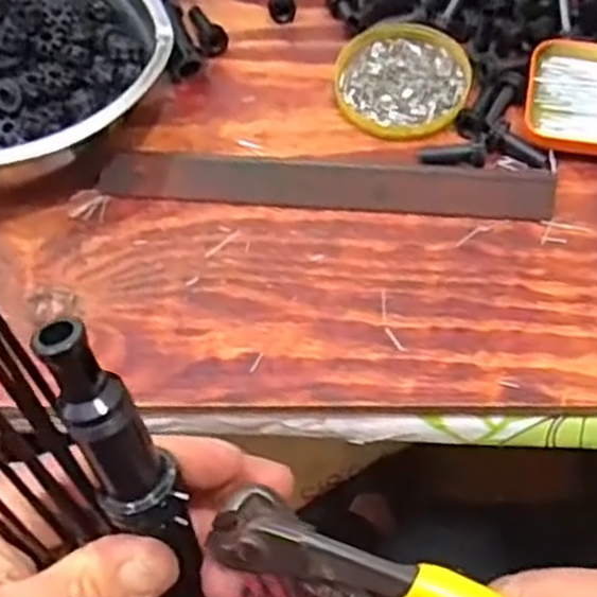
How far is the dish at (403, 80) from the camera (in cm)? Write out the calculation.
Edges: (334, 80), (472, 80)
True size ≈ 8.7 cm
Apparent size = 472 - 334 = 138 px
Focal length ≈ 830 px
Distance = focal length · true size / apparent size = 830 · 8.7 / 138 = 52.3 cm
